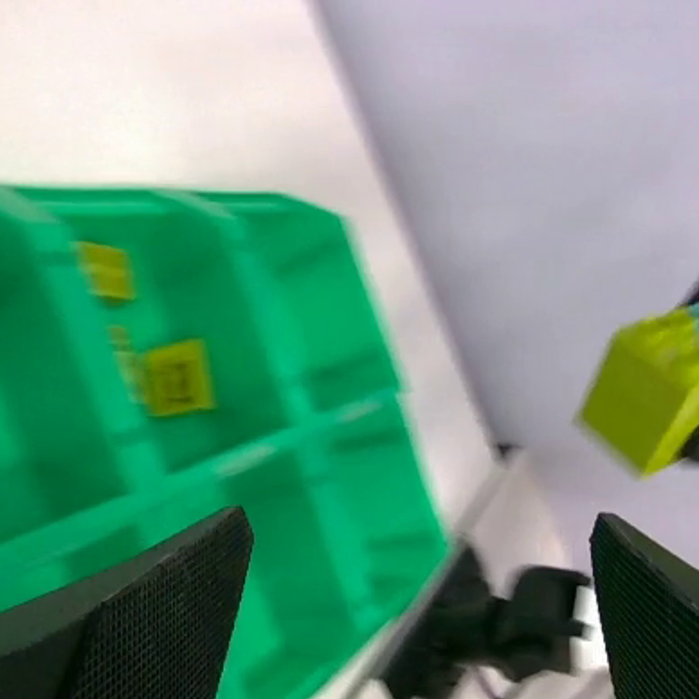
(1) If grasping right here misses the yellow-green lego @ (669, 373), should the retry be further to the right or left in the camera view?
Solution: right
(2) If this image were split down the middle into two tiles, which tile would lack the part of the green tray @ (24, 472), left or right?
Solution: right
